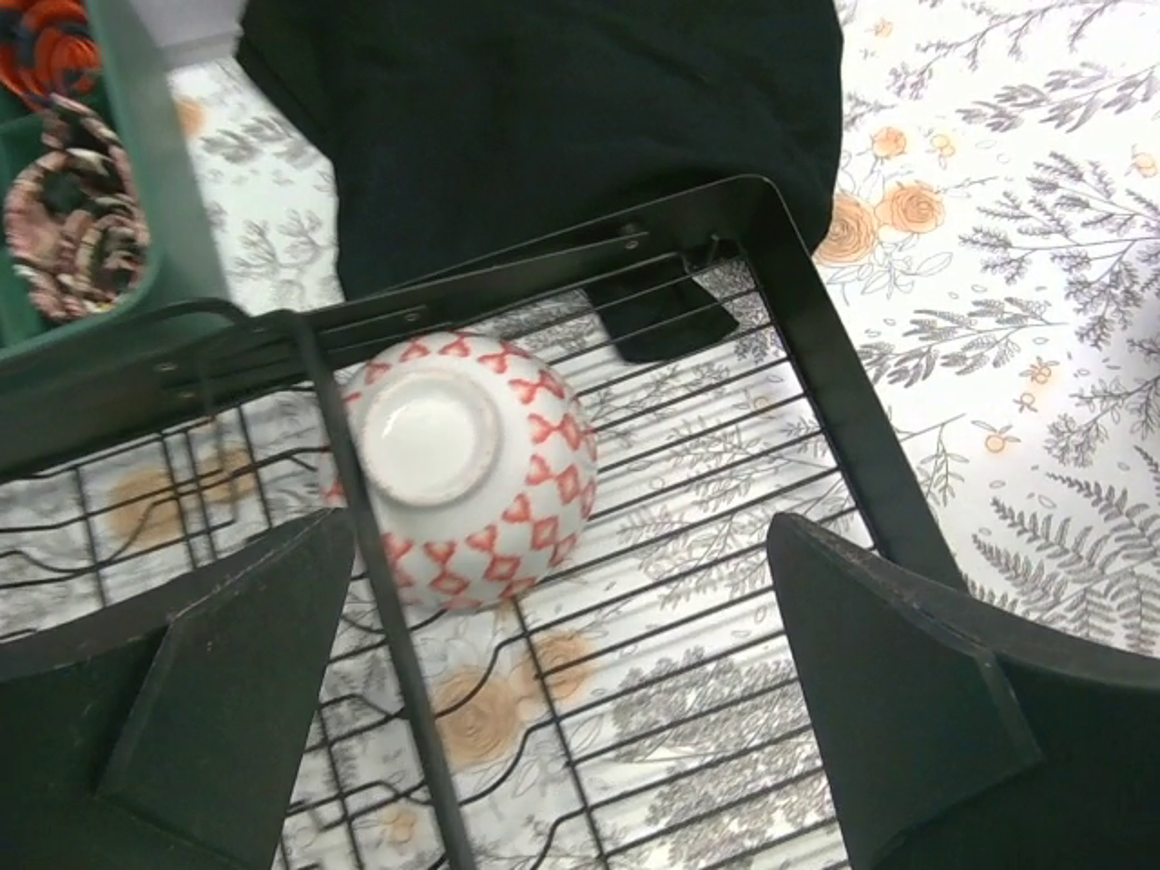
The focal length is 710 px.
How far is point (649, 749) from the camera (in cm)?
29.8
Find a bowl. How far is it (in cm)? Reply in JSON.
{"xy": [473, 435], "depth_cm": 25.0}
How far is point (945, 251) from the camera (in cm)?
34.5
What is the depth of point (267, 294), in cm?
35.4
